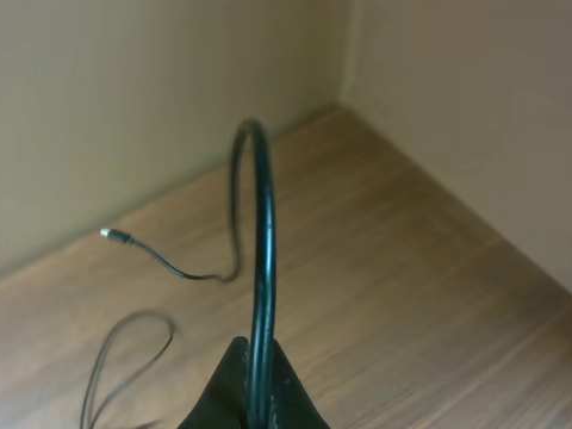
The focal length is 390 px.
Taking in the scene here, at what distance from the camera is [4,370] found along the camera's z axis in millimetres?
513

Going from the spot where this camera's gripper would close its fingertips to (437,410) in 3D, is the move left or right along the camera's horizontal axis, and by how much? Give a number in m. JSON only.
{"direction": "right", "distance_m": 0.194}

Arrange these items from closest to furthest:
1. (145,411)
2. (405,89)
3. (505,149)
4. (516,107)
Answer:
(145,411) < (516,107) < (505,149) < (405,89)

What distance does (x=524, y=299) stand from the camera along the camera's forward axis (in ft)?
1.87

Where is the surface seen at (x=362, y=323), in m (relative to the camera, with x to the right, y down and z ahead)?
(0.106, 0.152, 0.551)

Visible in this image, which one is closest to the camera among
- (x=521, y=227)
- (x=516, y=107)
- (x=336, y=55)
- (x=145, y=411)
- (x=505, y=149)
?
(x=145, y=411)

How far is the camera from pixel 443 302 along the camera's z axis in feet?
1.86

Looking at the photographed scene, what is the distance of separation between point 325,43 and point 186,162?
32.2cm

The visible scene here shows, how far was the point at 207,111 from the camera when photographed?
0.63 metres

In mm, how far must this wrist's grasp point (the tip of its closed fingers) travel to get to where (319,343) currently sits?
466

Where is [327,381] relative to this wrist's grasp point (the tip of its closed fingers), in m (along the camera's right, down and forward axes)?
(0.060, 0.183, 0.412)

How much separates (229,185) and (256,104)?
152 millimetres

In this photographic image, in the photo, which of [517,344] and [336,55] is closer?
[517,344]

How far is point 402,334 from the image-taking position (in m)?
0.54

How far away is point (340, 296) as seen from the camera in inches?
22.59

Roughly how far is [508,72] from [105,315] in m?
0.64

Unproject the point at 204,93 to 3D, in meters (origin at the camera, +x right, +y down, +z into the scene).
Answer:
(-0.130, -0.192, 0.603)

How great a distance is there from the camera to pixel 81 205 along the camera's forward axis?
60.8 centimetres

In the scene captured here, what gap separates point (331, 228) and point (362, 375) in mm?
229

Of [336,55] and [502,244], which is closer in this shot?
[502,244]

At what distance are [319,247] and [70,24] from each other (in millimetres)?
450

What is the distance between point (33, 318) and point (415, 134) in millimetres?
688

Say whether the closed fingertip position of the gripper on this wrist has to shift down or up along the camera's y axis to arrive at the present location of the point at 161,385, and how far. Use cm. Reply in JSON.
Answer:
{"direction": "down", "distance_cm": 19.4}

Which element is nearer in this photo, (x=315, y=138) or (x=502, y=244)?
(x=502, y=244)

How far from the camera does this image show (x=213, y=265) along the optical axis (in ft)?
1.98

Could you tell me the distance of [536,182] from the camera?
1.779 ft

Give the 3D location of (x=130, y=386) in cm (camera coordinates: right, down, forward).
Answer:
(-20.9, 23.2, 50.3)
